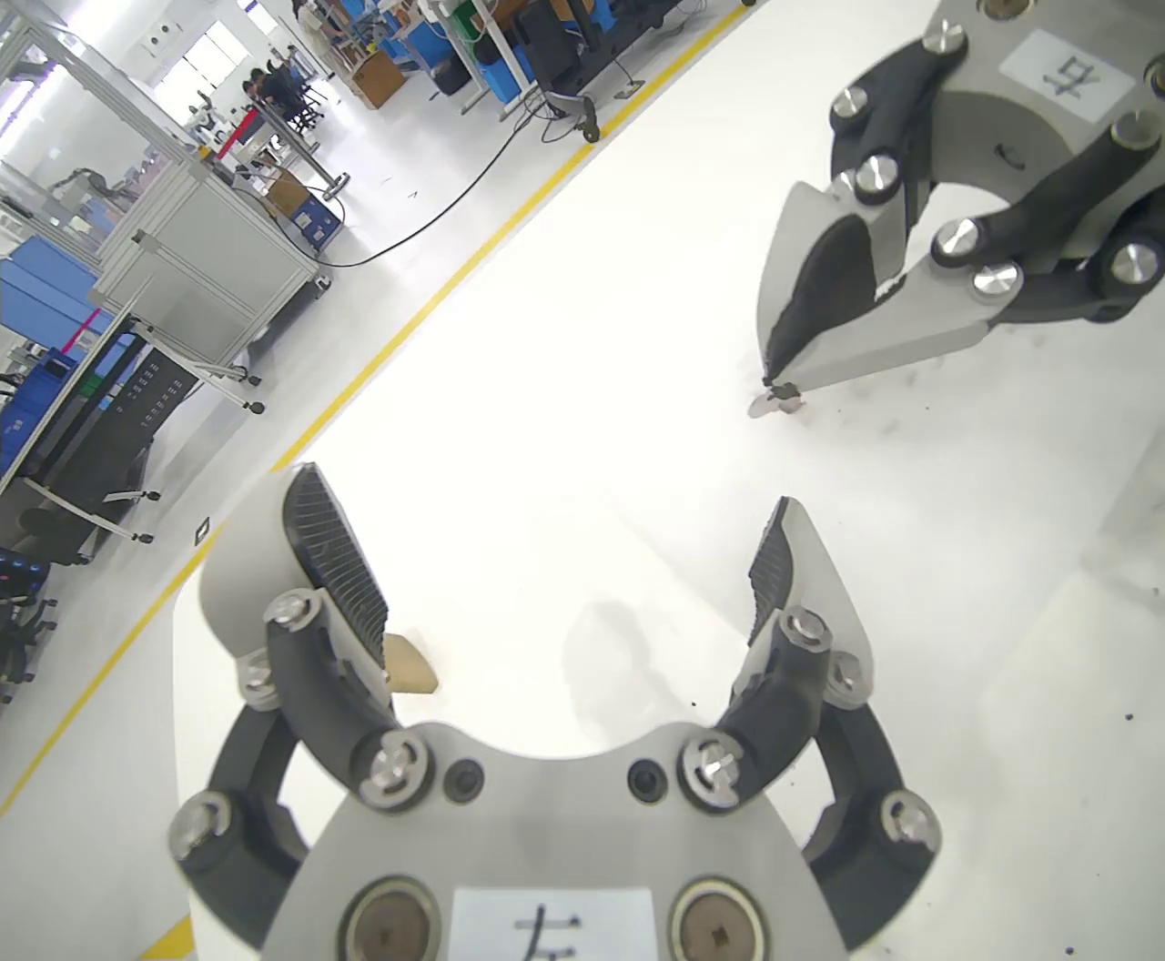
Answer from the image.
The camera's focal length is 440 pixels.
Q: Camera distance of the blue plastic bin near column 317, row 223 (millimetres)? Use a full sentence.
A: The estimated depth of the blue plastic bin near column 317, row 223 from the camera is 2990 millimetres.
